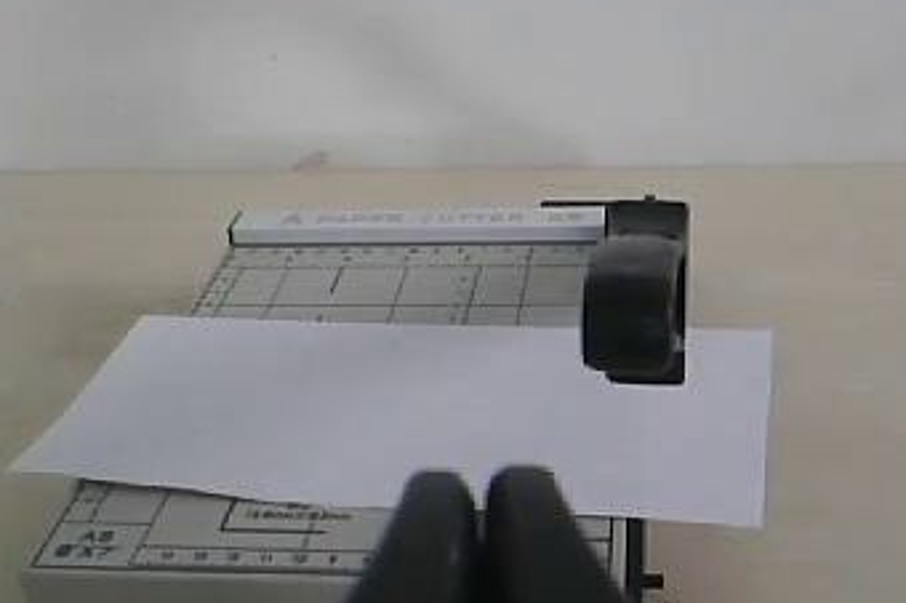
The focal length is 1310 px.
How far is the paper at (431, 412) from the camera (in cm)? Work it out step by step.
Actual size: about 24.0 cm
Edges: (82, 396), (768, 429)
Size in the image = sqrt((768 - 82)^2 + (429 - 396)^2) = 687 px
Depth = focal length * actual size / size in the image = 1310 * 24.0 / 687 = 45.8 cm
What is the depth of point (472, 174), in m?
0.717
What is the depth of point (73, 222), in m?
0.707
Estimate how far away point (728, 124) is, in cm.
69.1
